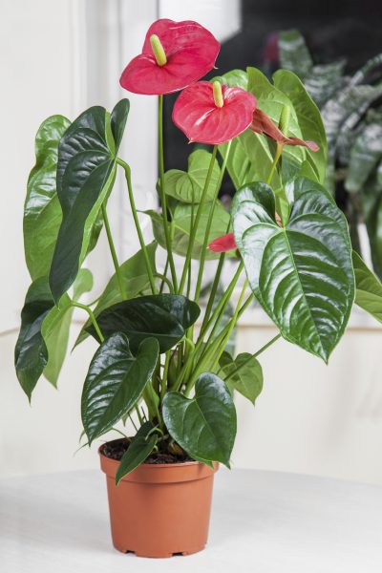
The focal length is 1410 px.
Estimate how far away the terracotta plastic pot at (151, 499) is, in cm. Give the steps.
Edges: (100, 466), (217, 466)
Real size: about 12.1 cm
Size in the image = 217 - 100 = 117 px
Depth = focal length * real size / size in the image = 1410 * 12.1 / 117 = 145.8 cm
